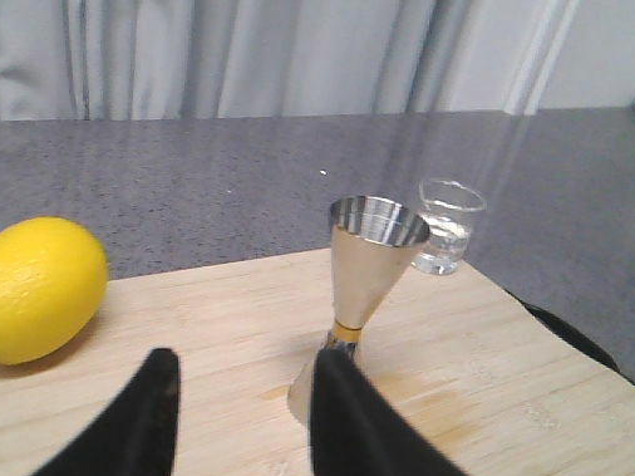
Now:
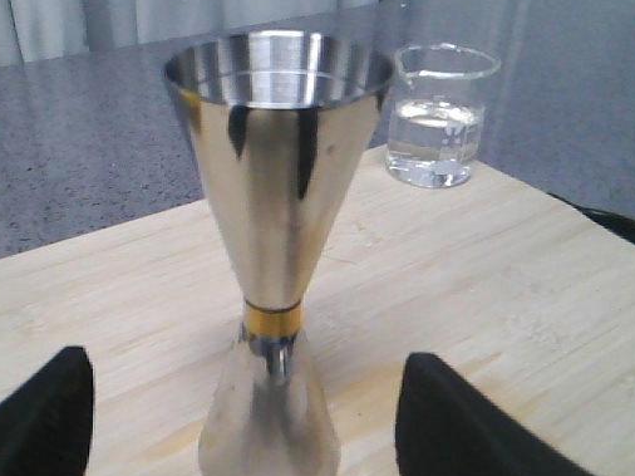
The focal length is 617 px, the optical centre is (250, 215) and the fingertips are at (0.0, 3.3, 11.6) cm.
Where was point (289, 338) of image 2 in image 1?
[352, 345]
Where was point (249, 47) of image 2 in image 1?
[366, 202]
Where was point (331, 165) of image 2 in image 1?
[396, 269]
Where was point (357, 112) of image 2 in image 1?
[413, 249]
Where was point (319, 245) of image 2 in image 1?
[379, 301]
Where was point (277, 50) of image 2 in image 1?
[379, 206]
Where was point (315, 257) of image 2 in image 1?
[376, 307]
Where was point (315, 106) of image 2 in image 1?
[396, 245]
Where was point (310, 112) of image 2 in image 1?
[393, 248]
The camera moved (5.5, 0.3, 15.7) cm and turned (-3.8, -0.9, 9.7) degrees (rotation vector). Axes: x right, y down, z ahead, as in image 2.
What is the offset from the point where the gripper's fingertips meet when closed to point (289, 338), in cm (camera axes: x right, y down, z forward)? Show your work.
In image 1: (352, 345)
Lens distortion: small
Without the rotation = (352, 345) rotated by (3.8, 0.9, -9.7) degrees = (378, 284)
Shift in x = 378 - 289 = 89 px
Pixels from centre = 378 - 250 = 128 px
Depth = (focal length * move right - pixels from centre * move ahead) / shift = (617 * 5.5 - 128 * 15.7) / 89 = (3393.5 - 2009.6) / 89 = 1383.9 / 89 = 15.5 cm
Right of the camera = (x - centre x) * depth / focal length = (289 - 250) * 15.5 / 617 = 1.0 cm
Down from the camera = (y - centre y) * depth / focal length = (338 - 215) * 15.5 / 617 = 3.1 cm
Offset = (right, down, depth) - fingertips = (1.0, 3.1, 15.5) - (0.0, 3.3, 11.6) = (1.0, -0.2, 3.9) cm
Between the fingers? no
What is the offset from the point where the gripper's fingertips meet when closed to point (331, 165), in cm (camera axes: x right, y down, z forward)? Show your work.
In image 1: (396, 269)
Lens distortion: small
Without the rotation = (396, 269) rotated by (3.8, 0.9, -9.7) degrees = (409, 202)
Shift in x = 409 - 331 = 78 px
Pixels from centre = 409 - 250 = 159 px
Depth = (focal length * move right - pixels from centre * move ahead) / shift = (617 * 5.5 - 159 * 15.7) / 78 = (3393.5 - 2496.3) / 78 = 897.2 / 78 = 11.5 cm
Right of the camera = (x - centre x) * depth / focal length = (331 - 250) * 11.5 / 617 = 1.5 cm
Down from the camera = (y - centre y) * depth / focal length = (165 - 215) * 11.5 / 617 = -0.9 cm
Offset = (right, down, depth) - fingertips = (1.5, -0.9, 11.5) - (0.0, 3.3, 11.6) = (1.5, -4.2, -0.1) cm
Between the fingers? no
